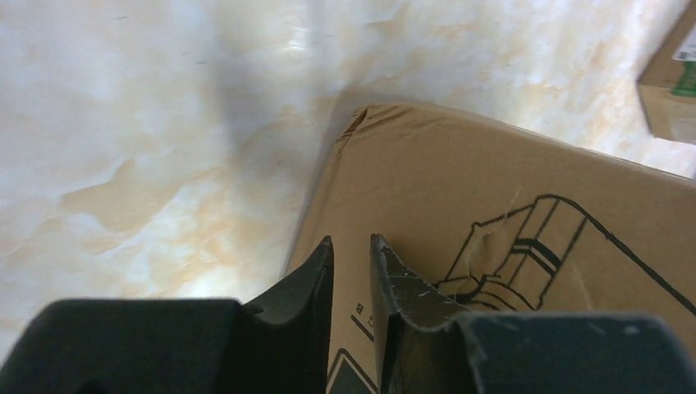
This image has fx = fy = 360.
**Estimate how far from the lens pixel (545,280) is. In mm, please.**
125 mm

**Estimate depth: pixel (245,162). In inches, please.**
7 in

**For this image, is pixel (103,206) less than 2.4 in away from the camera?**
nope

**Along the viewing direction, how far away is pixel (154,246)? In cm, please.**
16 cm

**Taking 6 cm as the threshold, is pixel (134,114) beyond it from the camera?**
yep

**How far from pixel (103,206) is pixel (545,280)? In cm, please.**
17 cm

